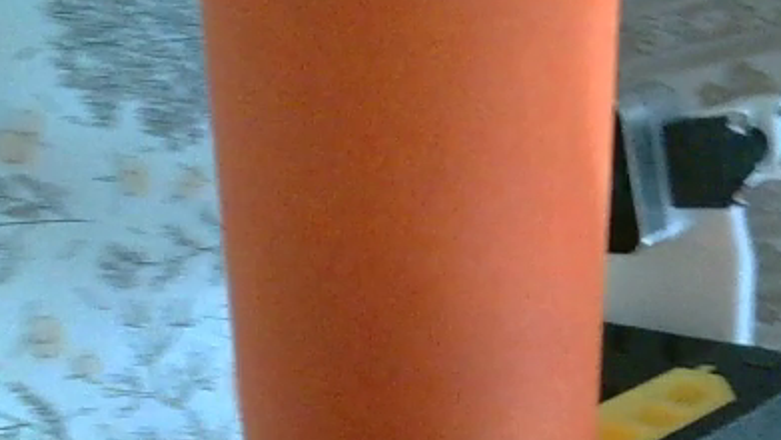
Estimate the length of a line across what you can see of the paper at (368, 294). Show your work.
Actual size ≈ 2.3 cm
Edges: (230, 294), (600, 294)
Size in pixels = 600 - 230 = 370 px
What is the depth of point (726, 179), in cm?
19.6
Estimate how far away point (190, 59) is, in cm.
32.2
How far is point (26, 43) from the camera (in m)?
0.259
